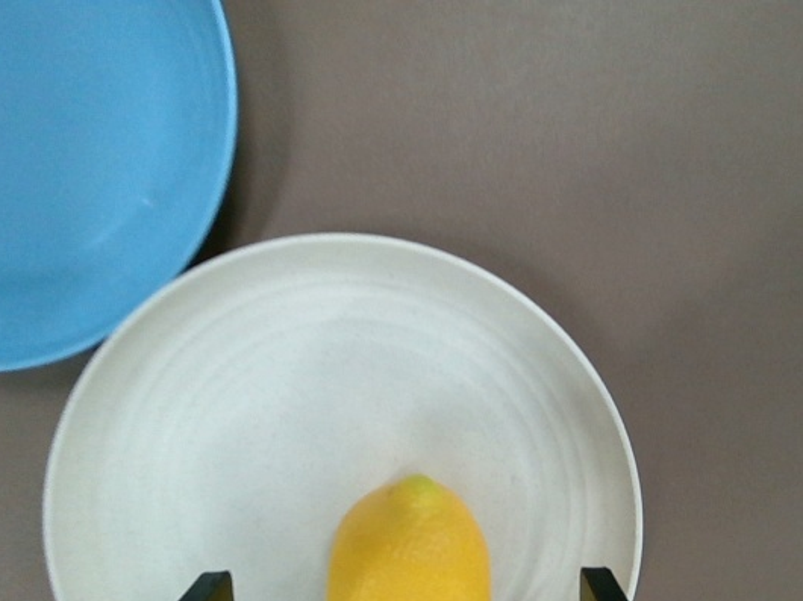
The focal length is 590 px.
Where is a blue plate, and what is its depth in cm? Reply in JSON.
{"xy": [78, 165], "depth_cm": 22.6}
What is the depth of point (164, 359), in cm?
21.6
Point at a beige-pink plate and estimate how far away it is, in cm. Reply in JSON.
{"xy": [261, 411], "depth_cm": 23.2}
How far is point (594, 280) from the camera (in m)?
0.240
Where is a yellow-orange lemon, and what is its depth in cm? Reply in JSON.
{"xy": [408, 600], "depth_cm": 19.2}
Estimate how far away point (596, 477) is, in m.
0.225
